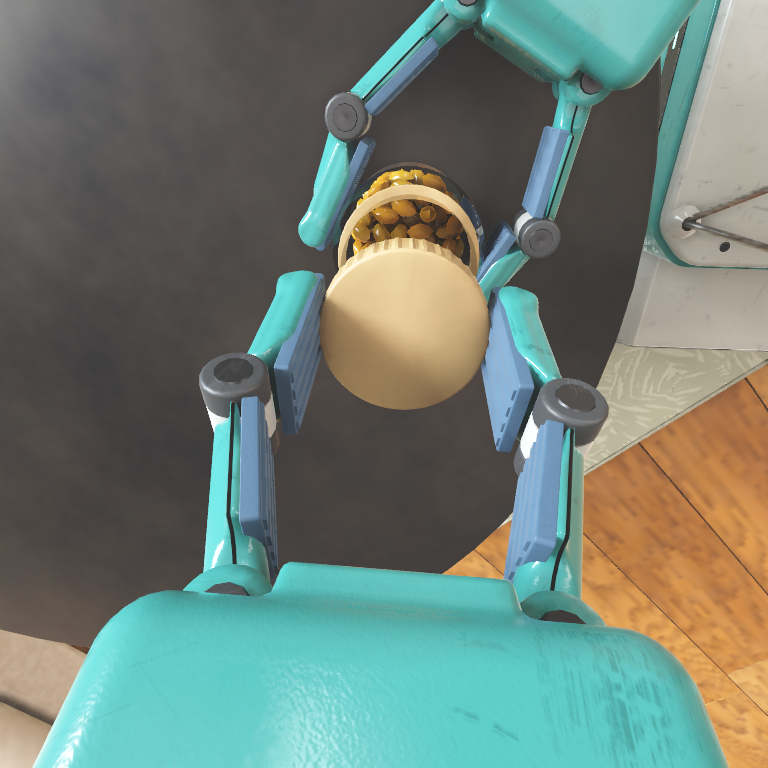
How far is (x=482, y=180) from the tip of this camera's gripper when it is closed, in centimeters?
13.4

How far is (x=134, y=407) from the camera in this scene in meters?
0.298

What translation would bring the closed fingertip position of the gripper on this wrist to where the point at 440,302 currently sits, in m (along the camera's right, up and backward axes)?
(0.010, 0.010, 0.005)

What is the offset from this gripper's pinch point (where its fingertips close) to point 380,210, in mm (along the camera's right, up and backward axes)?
(-7, 65, -73)

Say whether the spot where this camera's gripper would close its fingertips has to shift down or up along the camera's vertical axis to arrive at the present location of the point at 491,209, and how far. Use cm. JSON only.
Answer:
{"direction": "up", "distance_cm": 7.5}

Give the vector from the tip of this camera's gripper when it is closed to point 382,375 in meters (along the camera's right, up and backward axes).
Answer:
(-0.006, -0.011, -0.006)

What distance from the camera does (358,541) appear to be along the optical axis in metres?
0.344

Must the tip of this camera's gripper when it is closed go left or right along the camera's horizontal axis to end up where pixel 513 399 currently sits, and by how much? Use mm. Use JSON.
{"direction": "right", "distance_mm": 25}

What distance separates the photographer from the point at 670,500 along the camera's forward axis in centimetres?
81.6

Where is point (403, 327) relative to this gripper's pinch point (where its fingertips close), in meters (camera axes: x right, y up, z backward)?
(0.000, 0.003, 0.001)

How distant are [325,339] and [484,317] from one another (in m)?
0.047

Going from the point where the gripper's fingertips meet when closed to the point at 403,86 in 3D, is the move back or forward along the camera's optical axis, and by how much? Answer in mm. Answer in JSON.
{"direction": "forward", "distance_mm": 24}

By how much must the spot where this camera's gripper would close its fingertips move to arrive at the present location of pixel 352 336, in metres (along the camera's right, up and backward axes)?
(-0.015, 0.001, -0.001)

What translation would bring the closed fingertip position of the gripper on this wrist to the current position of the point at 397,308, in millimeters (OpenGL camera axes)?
(-2, 8, 4)

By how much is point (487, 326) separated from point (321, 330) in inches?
1.90

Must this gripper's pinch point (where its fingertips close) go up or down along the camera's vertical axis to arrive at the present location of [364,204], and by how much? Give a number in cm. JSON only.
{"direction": "up", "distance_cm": 4.8}

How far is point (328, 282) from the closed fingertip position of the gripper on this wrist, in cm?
13.2

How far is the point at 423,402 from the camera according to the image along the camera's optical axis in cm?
14.6

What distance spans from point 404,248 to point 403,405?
0.159 ft

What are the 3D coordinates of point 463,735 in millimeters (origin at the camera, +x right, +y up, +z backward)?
(8, -34, -45)
